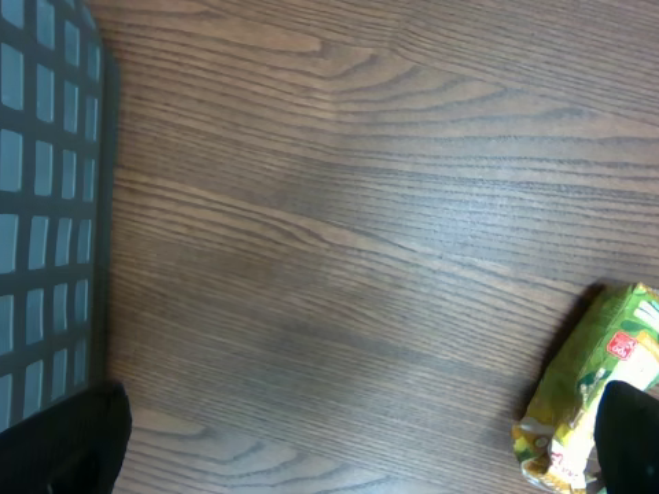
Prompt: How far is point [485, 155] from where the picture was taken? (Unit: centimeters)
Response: ~30.3 cm

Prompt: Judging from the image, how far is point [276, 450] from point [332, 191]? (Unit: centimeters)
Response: ~18.8 cm

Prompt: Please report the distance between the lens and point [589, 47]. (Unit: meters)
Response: ~0.296 m

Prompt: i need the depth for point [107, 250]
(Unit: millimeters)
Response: ~319 mm

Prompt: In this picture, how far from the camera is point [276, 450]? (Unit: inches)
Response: ~12.5 in

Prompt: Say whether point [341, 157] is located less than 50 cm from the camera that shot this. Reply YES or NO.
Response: YES

